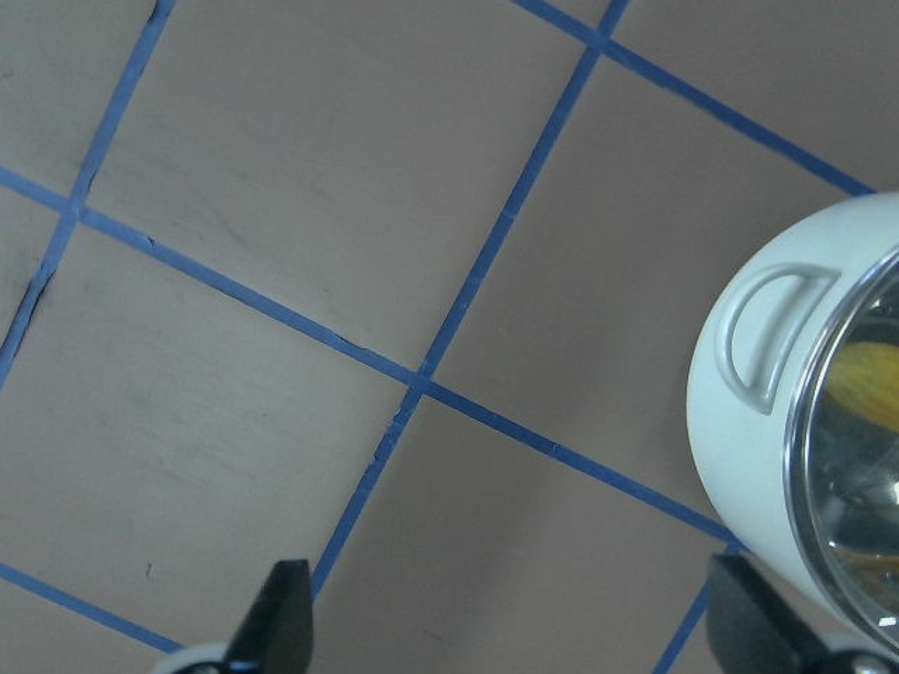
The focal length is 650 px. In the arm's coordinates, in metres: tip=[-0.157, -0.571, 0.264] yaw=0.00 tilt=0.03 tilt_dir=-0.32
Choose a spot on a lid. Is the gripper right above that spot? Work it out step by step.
Lid: pixel (860, 421)
Spot straight below the gripper: (463, 382)
Gap right in the picture ≈ 0.230 m
Gap up in the picture ≈ -0.017 m
Picture right, in the arm's axes = (cos(yaw), sin(yaw)) = (cos(0.00), sin(0.00)) = (1.000, 0.000)
Picture up, in the arm's axes = (-sin(yaw), cos(yaw)) = (0.000, 1.000)
Move = gap right × picture right + gap up × picture up = 0.230 × (1.000, 0.000) + (-0.017) × (0.000, 1.000) = (0.230, -0.017) m
Target = tip + move = (-0.157, -0.571) + (0.230, -0.017) = (0.073, -0.588) m
Distance to move = √(0.230² + (-0.017)²) = 0.231 m
Lined up (within 0.02 m)? 0.231 ≥ 0.02, so no
